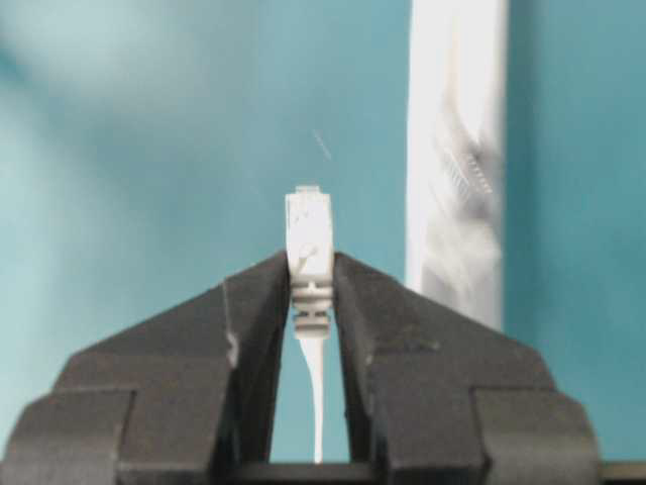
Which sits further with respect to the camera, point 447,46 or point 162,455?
point 447,46

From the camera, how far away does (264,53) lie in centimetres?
27.2

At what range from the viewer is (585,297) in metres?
0.249

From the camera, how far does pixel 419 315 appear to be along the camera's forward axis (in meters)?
0.102

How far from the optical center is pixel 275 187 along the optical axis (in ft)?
0.859

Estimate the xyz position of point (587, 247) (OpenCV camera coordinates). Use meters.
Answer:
(0.103, -0.002, 0.251)

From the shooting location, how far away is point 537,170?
0.840ft

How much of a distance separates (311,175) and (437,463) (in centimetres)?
20.1

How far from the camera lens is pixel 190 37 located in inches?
10.86

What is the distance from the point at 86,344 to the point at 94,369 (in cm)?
19.1

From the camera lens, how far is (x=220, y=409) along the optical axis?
0.073 meters

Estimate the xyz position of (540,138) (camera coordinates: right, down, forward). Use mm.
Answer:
(87, -44, 258)

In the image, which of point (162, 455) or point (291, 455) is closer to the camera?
point (162, 455)

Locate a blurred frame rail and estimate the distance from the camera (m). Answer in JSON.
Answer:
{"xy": [454, 162], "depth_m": 0.255}

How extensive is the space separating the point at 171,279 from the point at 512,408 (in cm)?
20.1

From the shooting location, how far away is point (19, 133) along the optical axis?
0.895ft

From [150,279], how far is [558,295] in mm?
158
